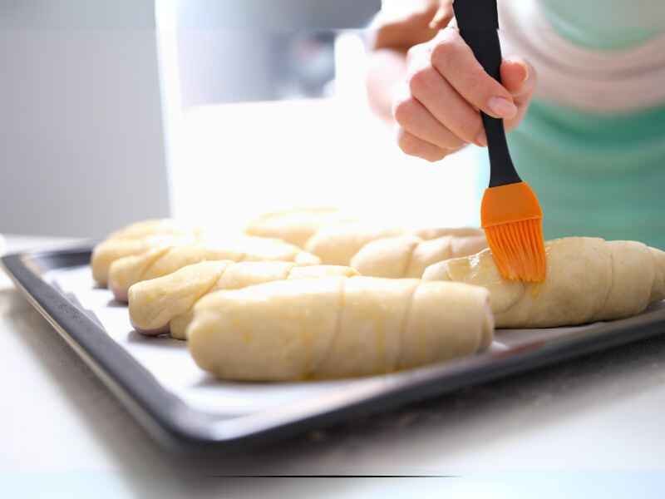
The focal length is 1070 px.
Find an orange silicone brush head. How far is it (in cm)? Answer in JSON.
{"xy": [514, 231], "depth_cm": 59.3}
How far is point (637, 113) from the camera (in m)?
0.825
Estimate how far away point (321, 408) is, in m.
0.457
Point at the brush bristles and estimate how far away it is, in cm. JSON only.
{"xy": [519, 249], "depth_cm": 59.4}
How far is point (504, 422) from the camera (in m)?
0.497
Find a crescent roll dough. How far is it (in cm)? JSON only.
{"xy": [337, 327], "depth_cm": 52.3}
